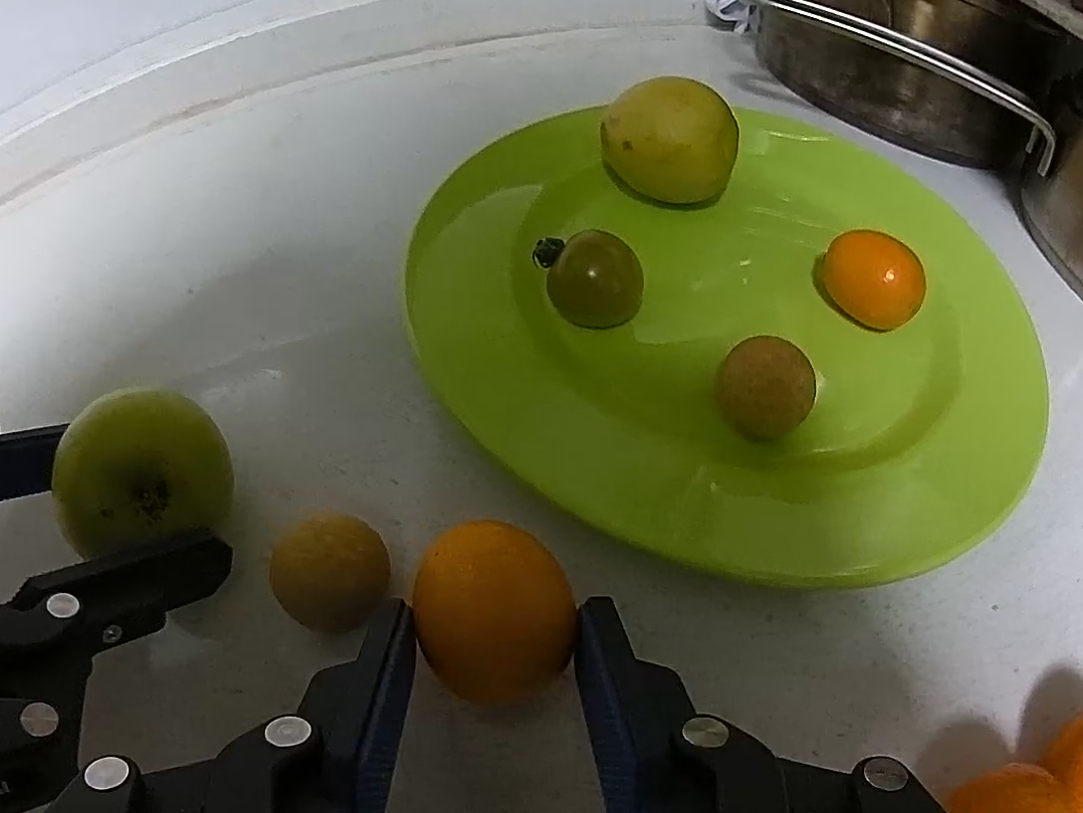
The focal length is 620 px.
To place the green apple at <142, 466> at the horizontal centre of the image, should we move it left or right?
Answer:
Right.
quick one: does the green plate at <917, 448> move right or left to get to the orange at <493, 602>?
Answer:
Left.
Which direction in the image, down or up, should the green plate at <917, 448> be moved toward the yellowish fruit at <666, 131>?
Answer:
Up.
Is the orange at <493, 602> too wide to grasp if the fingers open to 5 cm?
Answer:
No.
